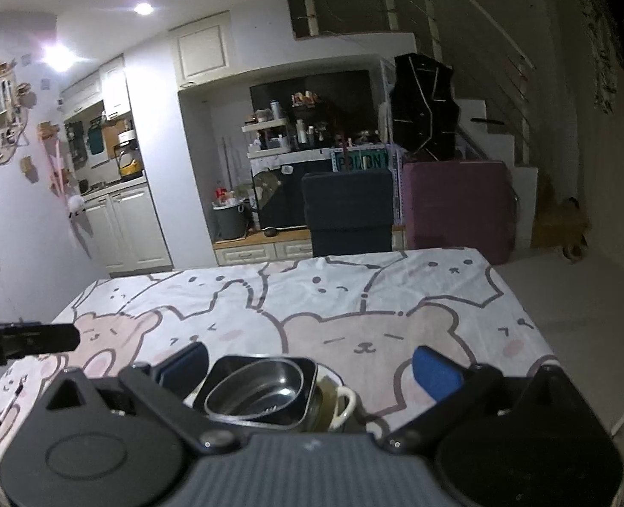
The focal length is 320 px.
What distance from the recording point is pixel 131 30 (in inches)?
61.38

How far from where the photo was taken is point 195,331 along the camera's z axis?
60.6cm

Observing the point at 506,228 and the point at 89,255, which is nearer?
the point at 89,255

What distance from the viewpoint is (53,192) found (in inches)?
40.00

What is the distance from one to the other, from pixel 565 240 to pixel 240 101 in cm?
306.5

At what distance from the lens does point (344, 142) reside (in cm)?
215.7

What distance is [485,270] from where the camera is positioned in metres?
0.65

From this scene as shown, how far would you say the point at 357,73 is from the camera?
7.318 feet

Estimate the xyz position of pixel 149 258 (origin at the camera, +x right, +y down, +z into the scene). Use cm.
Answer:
(-149.7, 3.1, 265.6)

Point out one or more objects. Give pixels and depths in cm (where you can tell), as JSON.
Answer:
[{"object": "round bowl", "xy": [254, 394], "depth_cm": 35.0}, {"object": "floor", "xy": [589, 292]}]

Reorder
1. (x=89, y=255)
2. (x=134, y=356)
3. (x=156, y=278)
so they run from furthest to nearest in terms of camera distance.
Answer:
(x=89, y=255) > (x=156, y=278) > (x=134, y=356)

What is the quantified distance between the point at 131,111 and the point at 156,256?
1311 millimetres

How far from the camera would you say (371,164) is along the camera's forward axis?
2141 millimetres

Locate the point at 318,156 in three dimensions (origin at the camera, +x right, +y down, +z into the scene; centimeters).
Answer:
(4.7, -69.4, 219.8)

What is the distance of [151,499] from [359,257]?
773 mm

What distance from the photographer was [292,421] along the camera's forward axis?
0.942ft

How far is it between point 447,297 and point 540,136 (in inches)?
92.22

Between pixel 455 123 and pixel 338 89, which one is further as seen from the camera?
pixel 338 89
